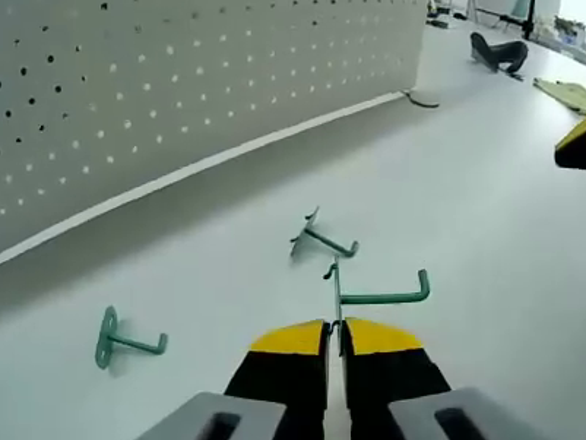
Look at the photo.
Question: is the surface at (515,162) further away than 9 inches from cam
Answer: Yes.

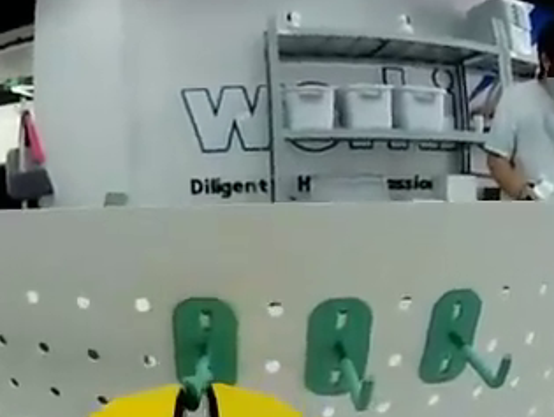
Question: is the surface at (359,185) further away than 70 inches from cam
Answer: Yes.

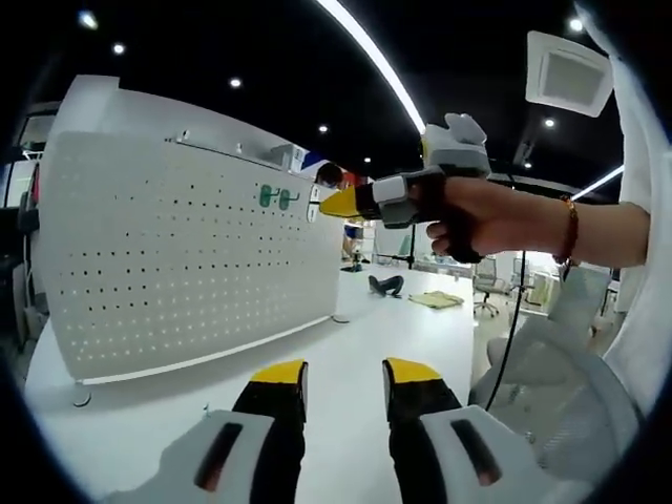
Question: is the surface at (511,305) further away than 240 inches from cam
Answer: No.

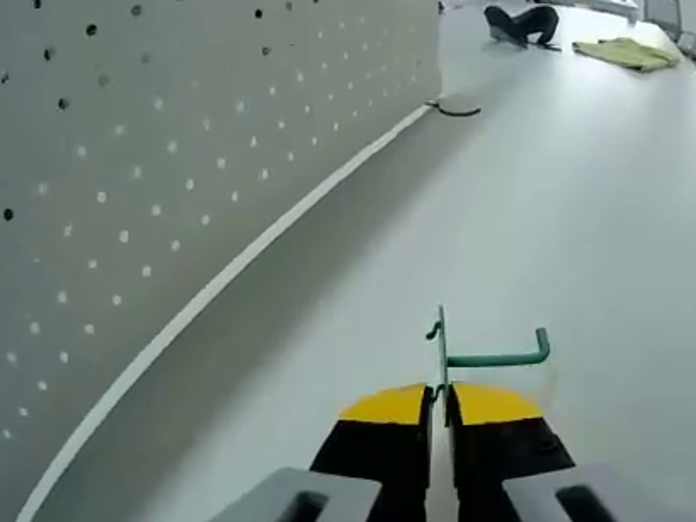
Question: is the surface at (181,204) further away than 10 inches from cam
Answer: No.

